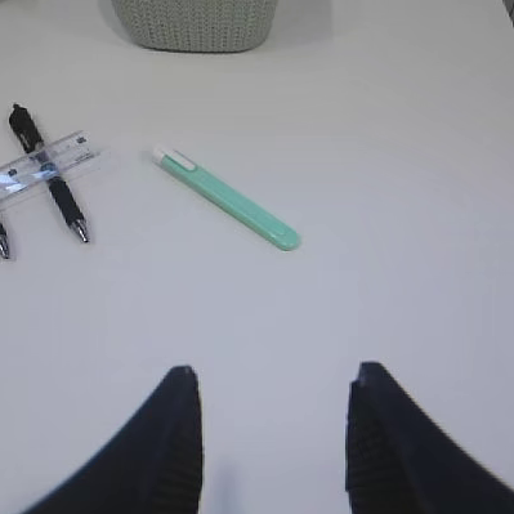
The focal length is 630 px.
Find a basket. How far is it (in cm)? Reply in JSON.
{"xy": [205, 9], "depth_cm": 50.5}
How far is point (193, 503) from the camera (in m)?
0.11
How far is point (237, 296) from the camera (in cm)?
39.4
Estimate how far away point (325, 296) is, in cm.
39.9
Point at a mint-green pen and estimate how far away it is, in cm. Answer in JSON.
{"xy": [277, 232], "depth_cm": 41.9}
